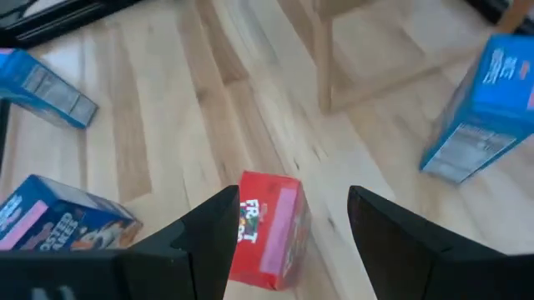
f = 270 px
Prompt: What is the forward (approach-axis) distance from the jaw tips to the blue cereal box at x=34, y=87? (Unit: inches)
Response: About 9.7 in, forward only.

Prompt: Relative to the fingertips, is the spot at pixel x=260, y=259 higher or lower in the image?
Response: The spot at pixel x=260, y=259 is lower in the image.

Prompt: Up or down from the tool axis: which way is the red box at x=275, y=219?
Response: Shift down.

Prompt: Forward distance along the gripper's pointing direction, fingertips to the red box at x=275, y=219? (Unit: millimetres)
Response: I'd say 62 mm.

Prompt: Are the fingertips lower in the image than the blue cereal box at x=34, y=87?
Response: Yes.

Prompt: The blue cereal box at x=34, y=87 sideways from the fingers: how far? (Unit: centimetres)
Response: Just about 30.5 cm left.

